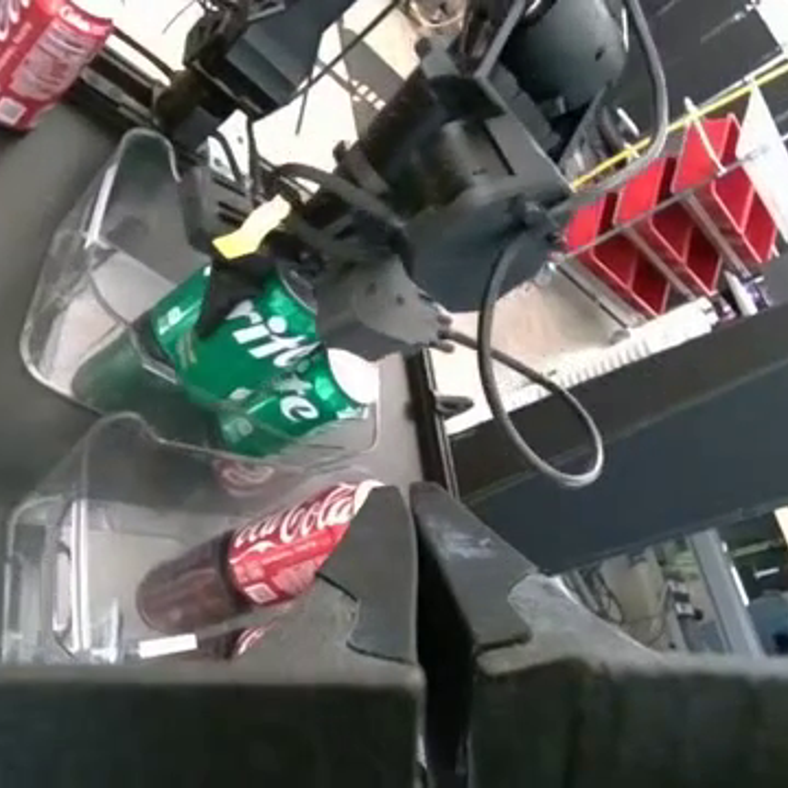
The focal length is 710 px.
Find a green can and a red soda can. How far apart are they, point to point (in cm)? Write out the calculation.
Green can: at (322, 395), depth ≈ 50.1 cm
Red soda can: at (250, 570), depth ≈ 50.1 cm
Offset across the image ≈ 13.4 cm
Depth offset = 50.1 - 50.1 = 0.0 cm
Distance = sqrt(offset across the image^2 + depth offset^2) = sqrt(13.4^2 + 0.0^2) = 13.4 cm
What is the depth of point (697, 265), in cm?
379.8
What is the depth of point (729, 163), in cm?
345.8
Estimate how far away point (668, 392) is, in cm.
148.3
